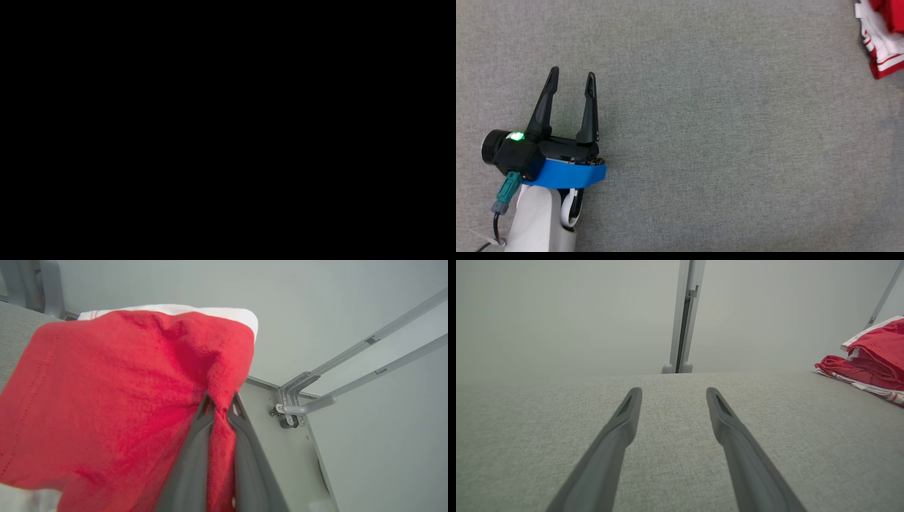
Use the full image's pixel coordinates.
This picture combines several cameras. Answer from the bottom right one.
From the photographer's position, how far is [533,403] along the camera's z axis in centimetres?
19.3

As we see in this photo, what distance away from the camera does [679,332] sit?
619 mm

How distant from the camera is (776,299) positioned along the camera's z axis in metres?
0.657

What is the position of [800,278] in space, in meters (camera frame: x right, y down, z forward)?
(0.461, -0.412, 0.642)

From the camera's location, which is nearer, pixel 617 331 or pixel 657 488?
pixel 657 488

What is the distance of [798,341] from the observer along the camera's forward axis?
0.802 metres

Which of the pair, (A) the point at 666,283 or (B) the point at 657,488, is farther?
(A) the point at 666,283

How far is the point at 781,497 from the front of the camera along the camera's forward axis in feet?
0.161

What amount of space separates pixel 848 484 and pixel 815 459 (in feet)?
0.094

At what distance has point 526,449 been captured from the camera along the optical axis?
0.135 m

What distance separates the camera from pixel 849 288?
0.729 metres

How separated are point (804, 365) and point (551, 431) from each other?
3.619 ft

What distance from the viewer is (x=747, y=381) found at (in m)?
0.299

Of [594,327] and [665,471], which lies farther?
[594,327]

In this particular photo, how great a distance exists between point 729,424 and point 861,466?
0.175 metres

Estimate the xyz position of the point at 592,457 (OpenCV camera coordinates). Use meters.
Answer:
(-0.034, 0.028, 0.063)

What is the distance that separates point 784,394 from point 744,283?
50.1cm
